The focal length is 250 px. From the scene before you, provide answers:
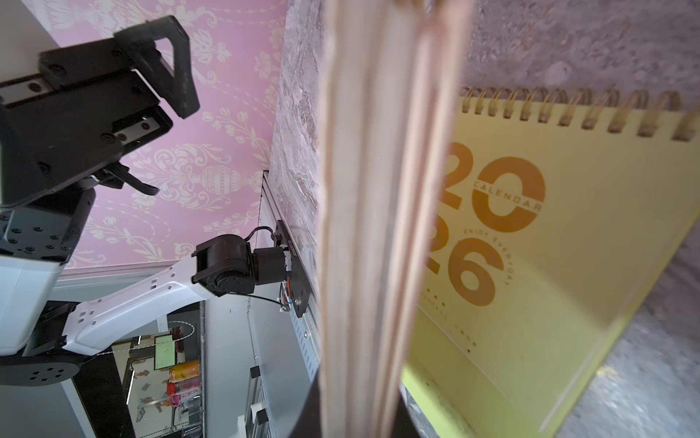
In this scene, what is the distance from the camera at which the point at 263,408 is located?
2.259 feet

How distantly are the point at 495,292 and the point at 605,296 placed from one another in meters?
0.044

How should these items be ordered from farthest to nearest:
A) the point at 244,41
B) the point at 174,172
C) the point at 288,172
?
the point at 174,172
the point at 244,41
the point at 288,172

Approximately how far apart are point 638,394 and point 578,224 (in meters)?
0.067

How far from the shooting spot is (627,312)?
9.6 centimetres

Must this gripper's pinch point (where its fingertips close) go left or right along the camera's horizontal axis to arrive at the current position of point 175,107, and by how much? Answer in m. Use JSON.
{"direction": "left", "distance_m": 0.151}

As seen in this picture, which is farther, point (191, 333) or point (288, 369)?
point (191, 333)

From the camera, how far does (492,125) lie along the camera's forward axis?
0.441 feet

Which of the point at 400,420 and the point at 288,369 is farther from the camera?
the point at 288,369

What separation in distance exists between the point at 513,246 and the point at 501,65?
0.098 m

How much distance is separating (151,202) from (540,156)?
0.761 m

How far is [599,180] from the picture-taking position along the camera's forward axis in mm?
99

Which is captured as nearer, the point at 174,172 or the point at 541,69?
the point at 541,69

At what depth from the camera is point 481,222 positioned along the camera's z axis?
0.463ft

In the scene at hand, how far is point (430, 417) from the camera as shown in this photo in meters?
0.179

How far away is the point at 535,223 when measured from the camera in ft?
0.389

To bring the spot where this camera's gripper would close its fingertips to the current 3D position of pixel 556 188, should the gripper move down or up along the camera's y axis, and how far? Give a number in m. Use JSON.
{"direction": "up", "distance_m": 0.062}

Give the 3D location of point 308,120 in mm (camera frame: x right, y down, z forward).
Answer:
(-68, -143, 400)

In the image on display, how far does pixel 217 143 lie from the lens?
605mm

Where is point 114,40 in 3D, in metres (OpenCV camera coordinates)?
(-0.186, -0.128, 0.193)

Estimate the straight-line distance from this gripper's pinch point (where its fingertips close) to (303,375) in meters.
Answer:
0.401

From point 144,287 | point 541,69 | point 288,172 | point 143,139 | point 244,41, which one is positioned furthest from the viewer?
point 244,41

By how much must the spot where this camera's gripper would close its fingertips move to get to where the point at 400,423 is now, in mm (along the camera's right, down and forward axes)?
(12, -2, -34)

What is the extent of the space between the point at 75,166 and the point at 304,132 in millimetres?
291

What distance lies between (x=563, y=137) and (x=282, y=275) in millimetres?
436

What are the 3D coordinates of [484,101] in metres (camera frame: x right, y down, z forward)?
(0.076, -0.059, 0.138)

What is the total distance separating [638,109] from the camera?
9.8cm
